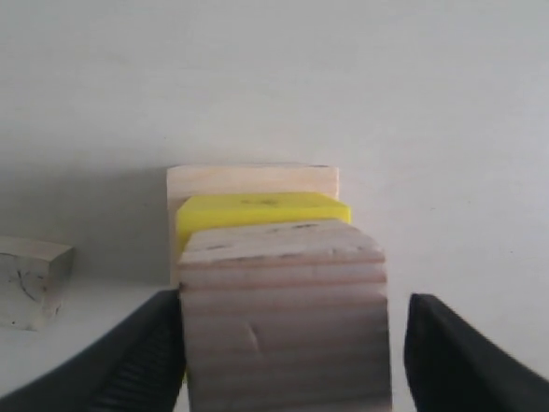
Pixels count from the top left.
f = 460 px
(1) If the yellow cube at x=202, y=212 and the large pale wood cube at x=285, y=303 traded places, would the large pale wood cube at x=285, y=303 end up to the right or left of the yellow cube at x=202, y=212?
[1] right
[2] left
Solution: [2]
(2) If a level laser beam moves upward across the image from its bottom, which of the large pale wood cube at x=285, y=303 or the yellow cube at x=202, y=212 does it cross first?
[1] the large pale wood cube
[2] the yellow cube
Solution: [1]
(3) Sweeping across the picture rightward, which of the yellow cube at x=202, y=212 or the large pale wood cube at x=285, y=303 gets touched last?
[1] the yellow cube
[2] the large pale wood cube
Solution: [2]
